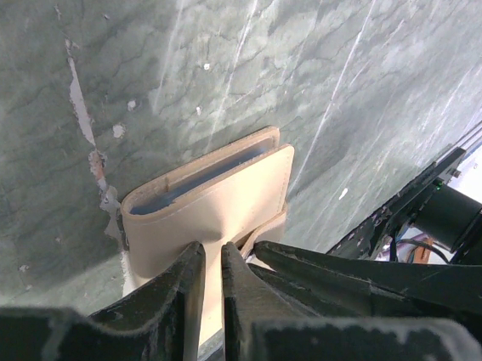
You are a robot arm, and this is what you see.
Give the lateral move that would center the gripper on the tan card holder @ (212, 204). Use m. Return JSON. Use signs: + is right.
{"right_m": 0.001}
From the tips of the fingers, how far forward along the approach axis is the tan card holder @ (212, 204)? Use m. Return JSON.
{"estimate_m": 0.006}
